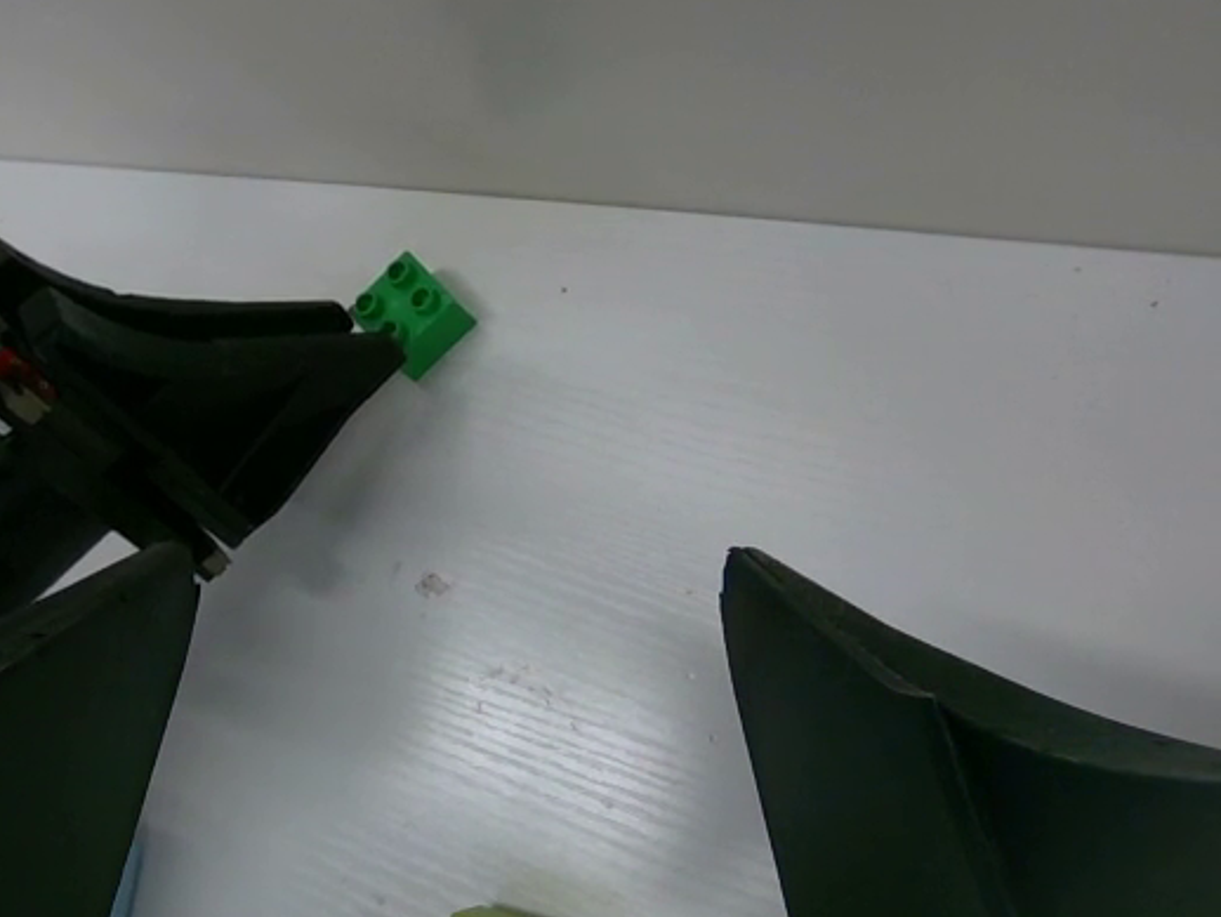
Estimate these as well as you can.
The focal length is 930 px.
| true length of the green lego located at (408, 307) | 3.6 cm |
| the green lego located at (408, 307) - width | 2.5 cm |
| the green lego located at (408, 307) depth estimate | 32.6 cm |
